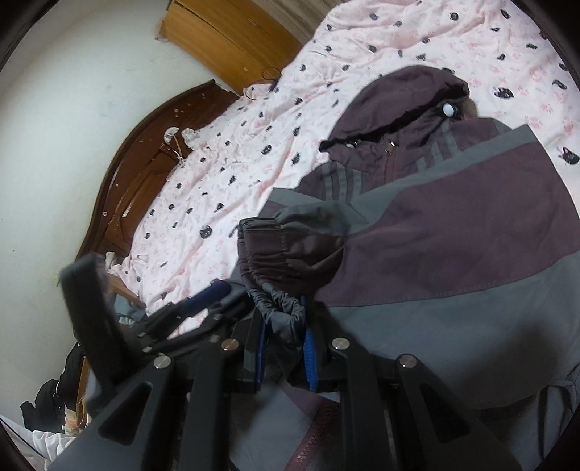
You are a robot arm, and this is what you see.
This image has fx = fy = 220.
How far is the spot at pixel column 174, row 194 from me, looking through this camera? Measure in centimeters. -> 98 cm
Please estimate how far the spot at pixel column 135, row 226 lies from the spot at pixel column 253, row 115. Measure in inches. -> 39 in
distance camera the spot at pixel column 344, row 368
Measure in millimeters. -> 66 mm
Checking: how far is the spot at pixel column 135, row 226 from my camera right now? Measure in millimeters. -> 1182 mm
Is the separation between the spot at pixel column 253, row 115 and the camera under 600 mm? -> no
